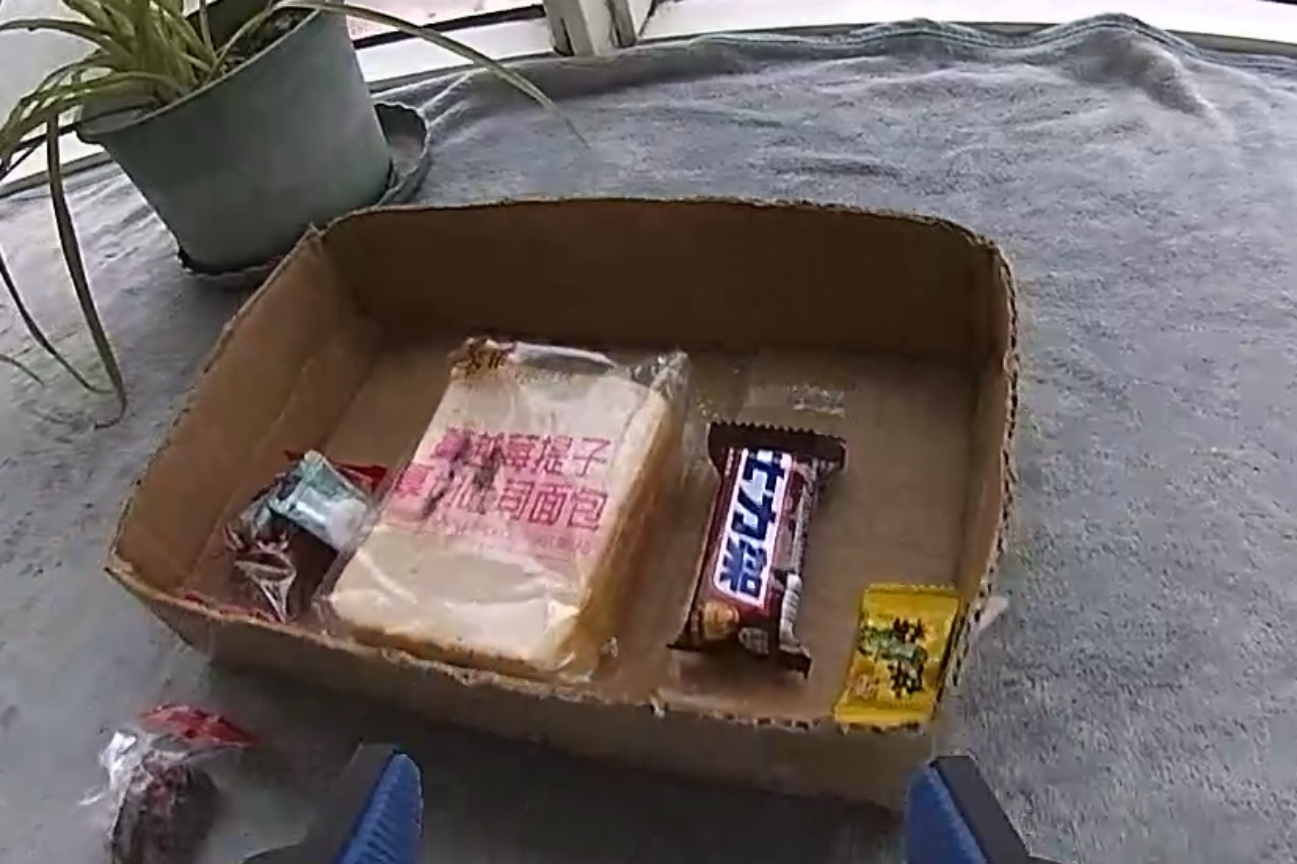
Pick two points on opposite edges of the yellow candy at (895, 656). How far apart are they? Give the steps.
Real size ≈ 2.6 cm
Endpoints: (854, 647), (947, 669)
Apparent size = √((947 - 854)² + (669 - 647)²) = 96 px
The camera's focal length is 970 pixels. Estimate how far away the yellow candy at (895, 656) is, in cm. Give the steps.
Distance = focal length × real size / apparent size = 970 × 2.6 / 96 = 26.3 cm
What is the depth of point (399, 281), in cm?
36.8
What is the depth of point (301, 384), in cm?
35.5
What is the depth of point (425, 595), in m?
0.269
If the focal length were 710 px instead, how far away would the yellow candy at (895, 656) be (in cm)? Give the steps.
Distance = focal length × real size / apparent size = 710 × 2.6 / 96 = 19.2 cm
